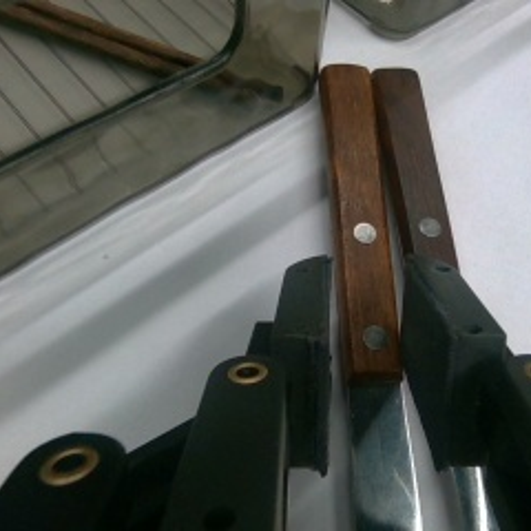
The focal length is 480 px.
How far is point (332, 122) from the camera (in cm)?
13.6
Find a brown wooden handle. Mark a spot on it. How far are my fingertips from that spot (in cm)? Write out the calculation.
Where the fingertips would meet: pixel (364, 297), depth ≈ 11.4 cm
Brown wooden handle: pixel (357, 200), depth ≈ 11.4 cm
Ahead = object depth − fingertip depth = 11.4 − 11.4 = 0.0 cm
Right of the fingertips ≈ -0.2 cm
Down from the fingertips ≈ -2.3 cm
Total distance = √(ahead² + right² + down²) = √(0.0² + (-0.2)² + (-2.3)²) = 2.3 cm
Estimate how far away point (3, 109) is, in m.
0.140
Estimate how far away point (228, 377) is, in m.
0.068
